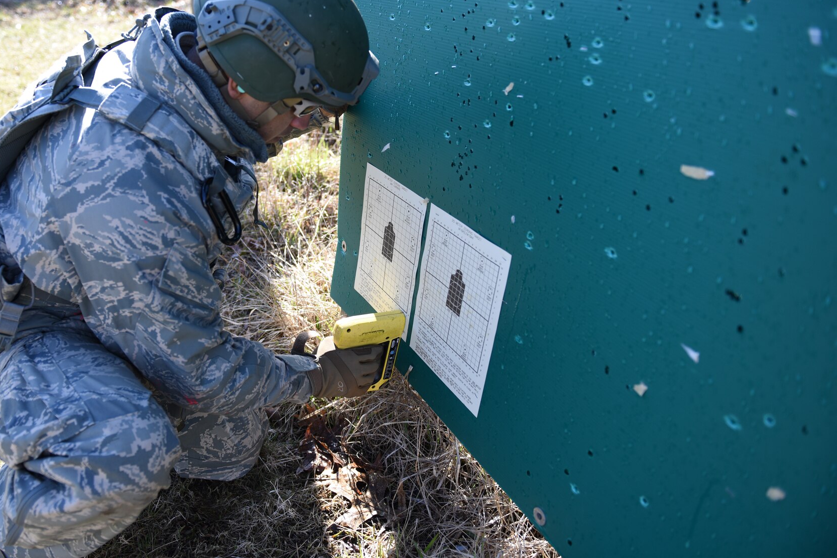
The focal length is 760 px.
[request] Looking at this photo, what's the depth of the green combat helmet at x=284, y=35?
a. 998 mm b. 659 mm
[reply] a.
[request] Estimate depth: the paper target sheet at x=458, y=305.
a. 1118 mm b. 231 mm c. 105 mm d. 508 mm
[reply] a.
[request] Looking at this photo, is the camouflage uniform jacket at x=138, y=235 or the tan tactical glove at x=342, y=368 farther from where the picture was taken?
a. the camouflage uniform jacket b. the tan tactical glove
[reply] b.
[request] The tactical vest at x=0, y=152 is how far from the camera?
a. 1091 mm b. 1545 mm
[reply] a.
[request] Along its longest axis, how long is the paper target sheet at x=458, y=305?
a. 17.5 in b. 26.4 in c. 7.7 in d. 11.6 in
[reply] d.
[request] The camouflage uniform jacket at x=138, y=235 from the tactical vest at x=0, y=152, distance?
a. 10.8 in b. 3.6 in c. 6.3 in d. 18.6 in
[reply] a.
